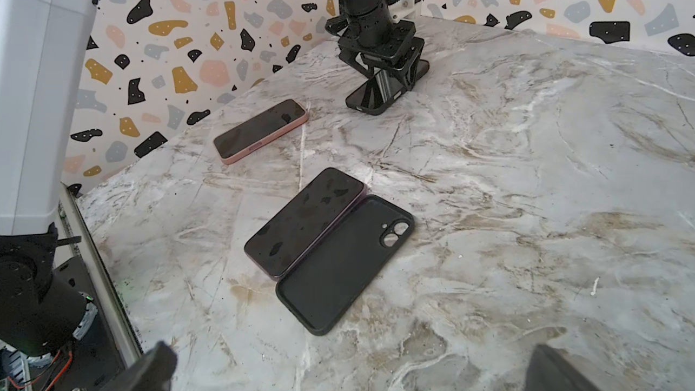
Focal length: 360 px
end effector to the matte black phone case seen at (319, 290) axial: 20 cm
L/R of the matte black phone case seen at (319, 290) w.r.t. gripper: Left
